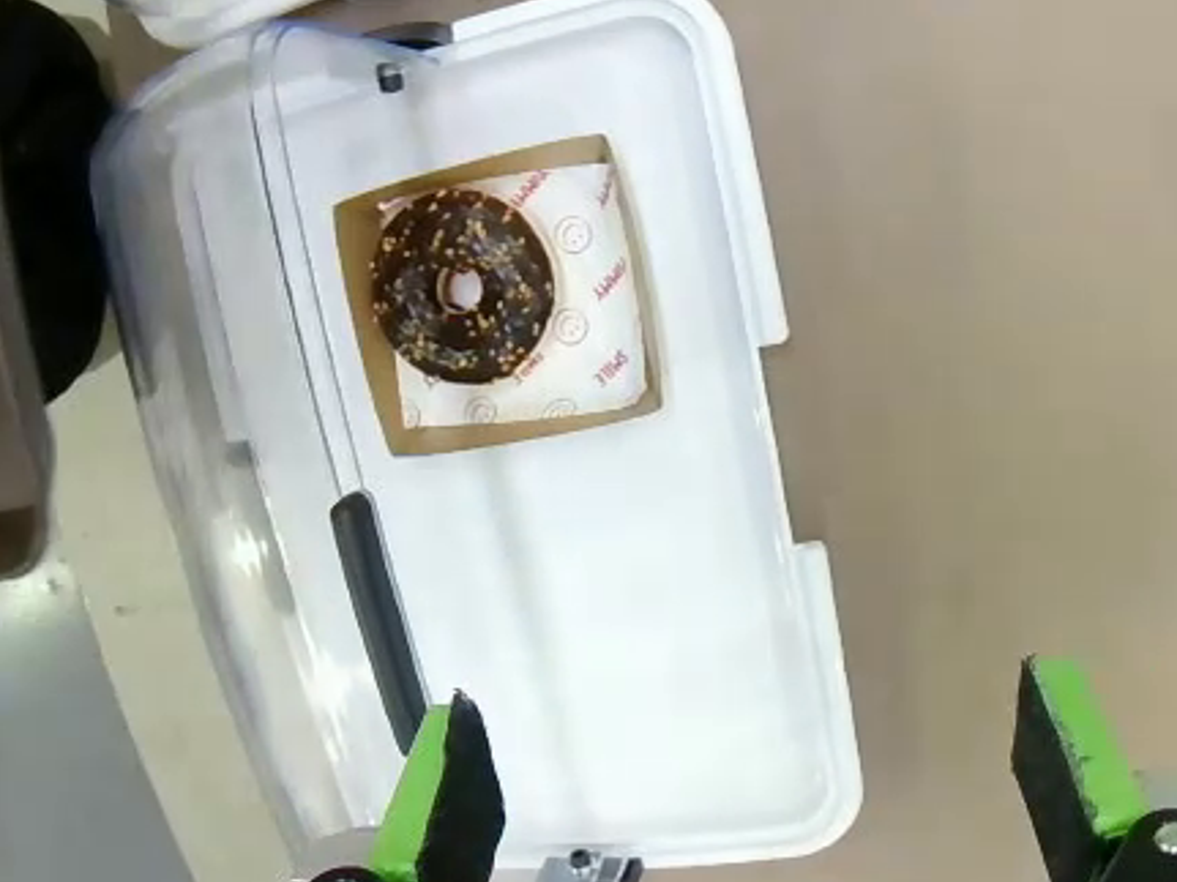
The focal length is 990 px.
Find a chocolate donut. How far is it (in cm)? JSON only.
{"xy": [460, 329], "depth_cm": 46.5}
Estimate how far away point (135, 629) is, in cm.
167.0
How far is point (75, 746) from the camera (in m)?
1.773
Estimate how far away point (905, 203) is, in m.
0.451
